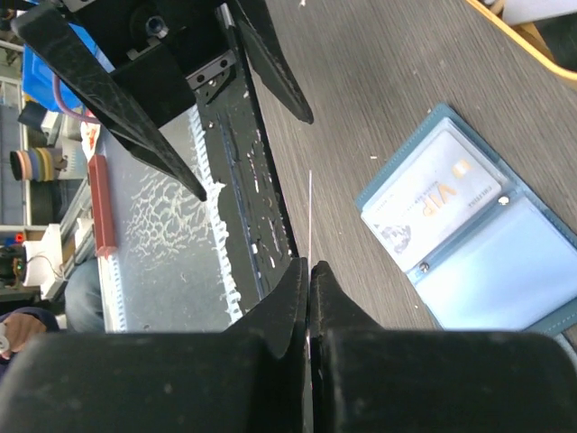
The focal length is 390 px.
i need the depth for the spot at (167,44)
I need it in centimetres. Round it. About 25 centimetres from the camera.
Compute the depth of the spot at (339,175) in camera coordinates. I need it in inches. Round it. Maybe 14 inches.
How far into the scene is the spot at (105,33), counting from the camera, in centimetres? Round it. The depth is 23 centimetres.
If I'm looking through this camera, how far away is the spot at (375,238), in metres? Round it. Approximately 0.31 metres.
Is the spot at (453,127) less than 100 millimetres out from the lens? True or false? false
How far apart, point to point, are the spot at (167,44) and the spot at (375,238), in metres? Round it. Around 0.20 metres, point to point.
